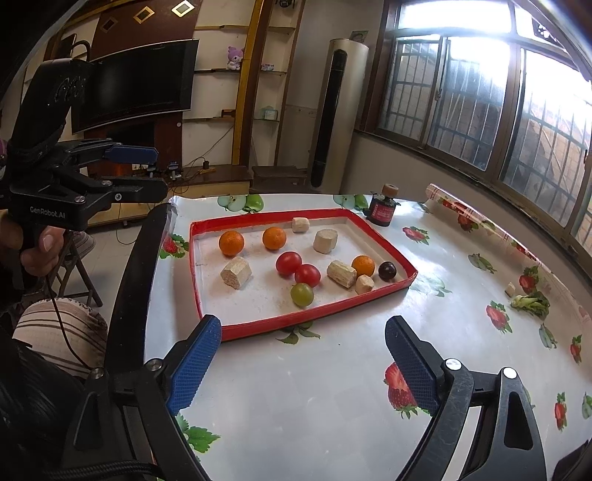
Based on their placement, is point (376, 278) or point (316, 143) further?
point (316, 143)

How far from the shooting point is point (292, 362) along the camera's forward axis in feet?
0.679

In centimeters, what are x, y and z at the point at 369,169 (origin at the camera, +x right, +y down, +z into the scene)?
(62.3, -79.0, 194.6)

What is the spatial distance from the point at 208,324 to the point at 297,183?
164.6 centimetres

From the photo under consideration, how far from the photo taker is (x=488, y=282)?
373 millimetres

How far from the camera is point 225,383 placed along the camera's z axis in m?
0.175

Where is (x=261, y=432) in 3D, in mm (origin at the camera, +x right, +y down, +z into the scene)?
(-33, 147, 145)

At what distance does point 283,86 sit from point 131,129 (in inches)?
56.32

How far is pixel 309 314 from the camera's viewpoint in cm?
23.1

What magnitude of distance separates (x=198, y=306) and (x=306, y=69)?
2.296 metres

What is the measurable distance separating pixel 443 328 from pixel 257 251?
296 millimetres

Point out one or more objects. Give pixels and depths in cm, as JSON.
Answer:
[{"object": "worktop", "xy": [333, 388], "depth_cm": 18.8}]

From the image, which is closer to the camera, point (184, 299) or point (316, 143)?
point (184, 299)

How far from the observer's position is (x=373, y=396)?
0.601ft

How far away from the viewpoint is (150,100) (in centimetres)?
123.9

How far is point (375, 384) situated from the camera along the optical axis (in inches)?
7.65

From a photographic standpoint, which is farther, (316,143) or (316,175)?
(316,175)

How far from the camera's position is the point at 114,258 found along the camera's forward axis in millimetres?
1234
